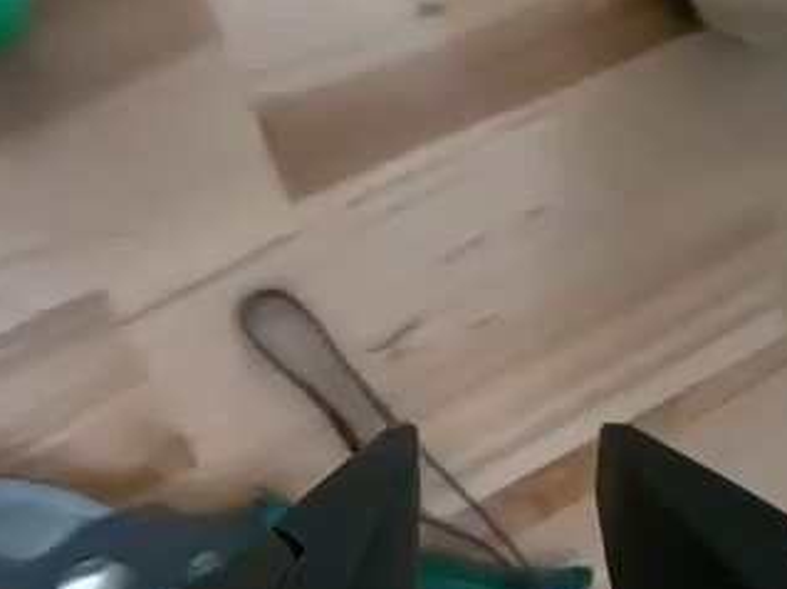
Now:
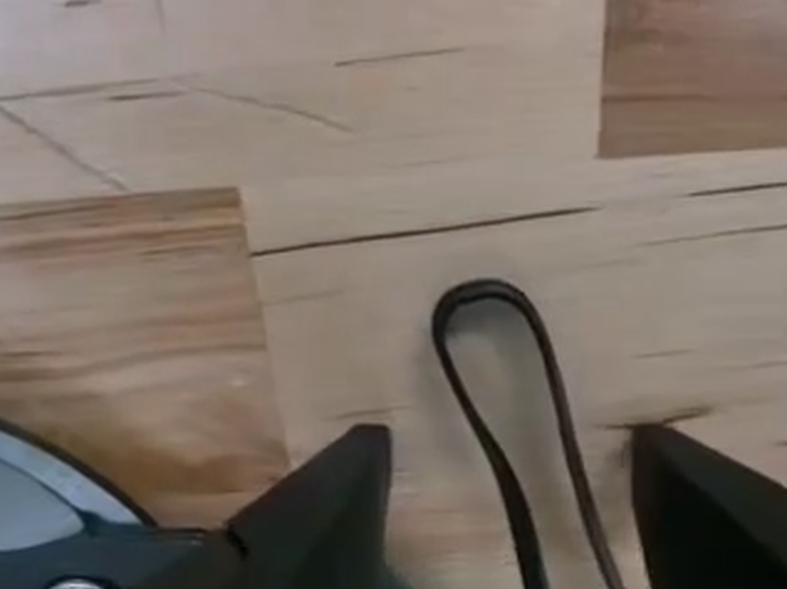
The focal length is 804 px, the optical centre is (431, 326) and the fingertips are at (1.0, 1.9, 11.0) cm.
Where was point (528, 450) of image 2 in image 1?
[334, 387]
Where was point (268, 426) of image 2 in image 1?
[169, 426]
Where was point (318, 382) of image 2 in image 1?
[192, 387]
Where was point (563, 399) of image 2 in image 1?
[335, 347]
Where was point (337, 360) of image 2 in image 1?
[196, 369]
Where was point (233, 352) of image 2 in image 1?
[130, 388]
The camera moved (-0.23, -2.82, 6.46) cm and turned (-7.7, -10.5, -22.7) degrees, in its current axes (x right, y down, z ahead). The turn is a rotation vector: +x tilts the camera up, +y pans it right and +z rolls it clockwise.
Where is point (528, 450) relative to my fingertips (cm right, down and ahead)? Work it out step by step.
Same point in image 1: (334, 387)
Lens distortion: small
Corrected for the turn = (334, 387) rotated by (7.7, 10.5, 22.7) degrees = (484, 268)
Parallax in y = 268 − 450 = -182 px
Pixels from centre = 268 − 326 = -58 px
Depth = (focal length × move down − pixels from centre × move ahead) ÷ parallax = (804 × (-2.82) − (-58) × 6.46) ÷ (-182) = (-2267.28 − (-374.68)) ÷ (-182) = -1892.6 ÷ (-182) = 10.4 cm
Right of the camera = (x − centre x) × depth ÷ focal length = (528 − 431) × 10.4 ÷ 804 = 1.3 cm
Down from the camera = (y − centre y) × depth ÷ focal length = (450 − 326) × 10.4 ÷ 804 = 1.6 cm
Offset = (right, down, depth) − fingertips = (1.3, 1.6, 10.4) − (1.0, 1.9, 11.0) = (0.3, -0.3, -0.6) cm
Between the fingers? yes
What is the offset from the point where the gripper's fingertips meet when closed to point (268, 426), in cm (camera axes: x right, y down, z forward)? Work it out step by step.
Same point in image 1: (169, 426)
Lens distortion: small
Corrected for the turn = (169, 426) rotated by (7.7, 10.5, 22.7) degrees = (325, 242)
Parallax in y = 242 − 426 = -184 px
Pixels from centre = 242 − 326 = -84 px
Depth = (focal length × move down − pixels from centre × move ahead) ÷ parallax = (804 × (-2.82) − (-84) × 6.46) ÷ (-184) = (-2267.28 − (-542.64)) ÷ (-184) = -1724.64 ÷ (-184) = 9.4 cm
Right of the camera = (x − centre x) × depth ÷ focal length = (268 − 431) × 9.4 ÷ 804 = -1.9 cm
Down from the camera = (y − centre y) × depth ÷ focal length = (426 − 326) × 9.4 ÷ 804 = 1.2 cm
Offset = (right, down, depth) − fingertips = (-1.9, 1.2, 9.4) − (1.0, 1.9, 11.0) = (-2.9, -0.7, -1.6) cm
Between the fingers? maybe
